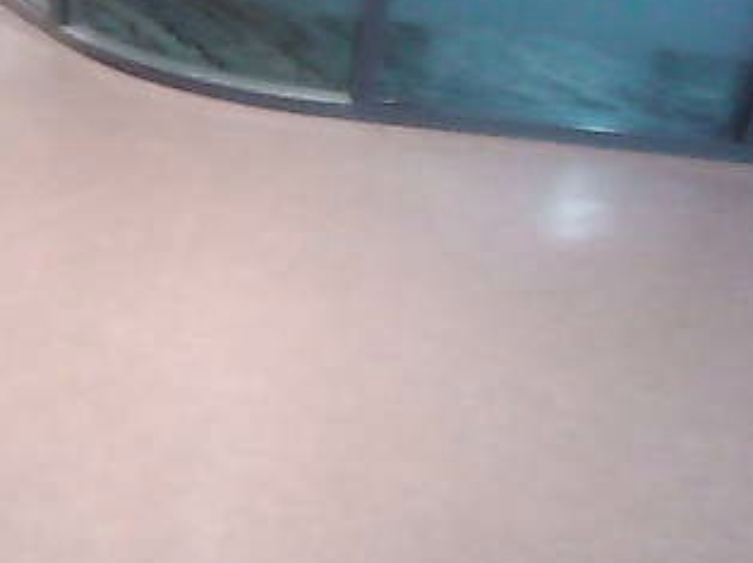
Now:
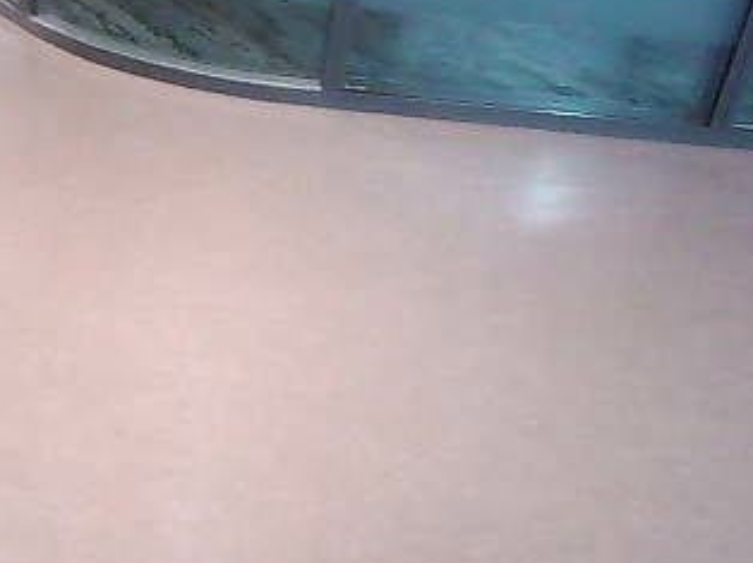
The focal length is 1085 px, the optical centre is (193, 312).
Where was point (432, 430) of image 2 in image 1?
[456, 447]
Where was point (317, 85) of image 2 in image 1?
[347, 97]
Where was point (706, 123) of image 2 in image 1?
[738, 139]
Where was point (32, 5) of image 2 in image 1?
[63, 16]
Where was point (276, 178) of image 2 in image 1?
[304, 191]
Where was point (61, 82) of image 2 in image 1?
[90, 93]
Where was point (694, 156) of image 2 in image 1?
[725, 173]
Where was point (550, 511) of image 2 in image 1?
[573, 531]
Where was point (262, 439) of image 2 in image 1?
[286, 454]
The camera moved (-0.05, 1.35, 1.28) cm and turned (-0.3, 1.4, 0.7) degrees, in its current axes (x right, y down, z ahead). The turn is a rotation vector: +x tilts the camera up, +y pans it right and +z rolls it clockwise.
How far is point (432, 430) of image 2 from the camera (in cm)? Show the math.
Same point in image 1: (456, 447)
Lens distortion: small
Without the rotation = (456, 447) rotated by (0.3, -1.4, -0.7) degrees = (430, 437)
Disparity in y = 437 - 430 = 7 px, too small to triangulate
Estimated depth ≈ 155.9 cm
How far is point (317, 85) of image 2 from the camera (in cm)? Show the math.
Same point in image 1: (347, 97)
Lens distortion: small
Without the rotation = (347, 97) rotated by (0.3, -1.4, -0.7) degrees = (318, 90)
Disparity in y = 90 - 85 = 5 px, too small to triangulate
Estimated depth ≈ 274.7 cm
